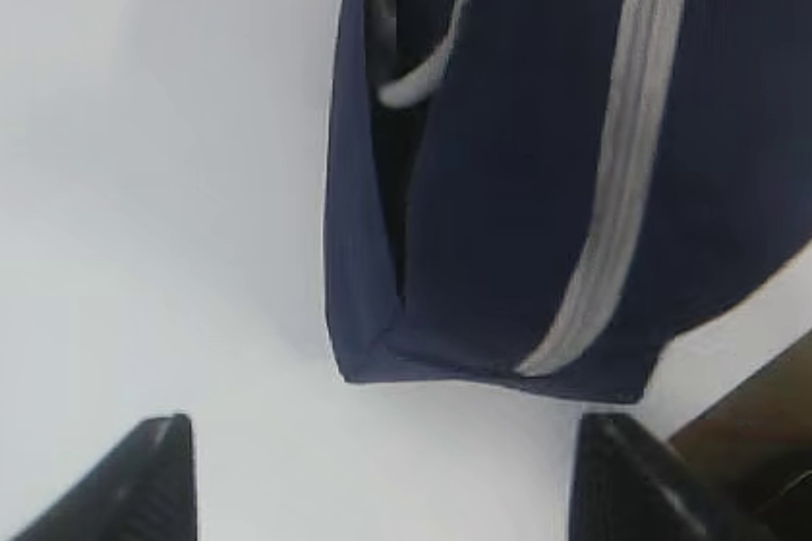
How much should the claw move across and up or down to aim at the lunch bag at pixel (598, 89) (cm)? For a straight-on approach to the lunch bag at pixel (598, 89), shift the end effector 5.9 cm right and 2.0 cm up.
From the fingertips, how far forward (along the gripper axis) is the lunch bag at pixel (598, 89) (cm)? In the pointing direction, the distance still to close between the jaws and the lunch bag at pixel (598, 89) is 15.3 cm.
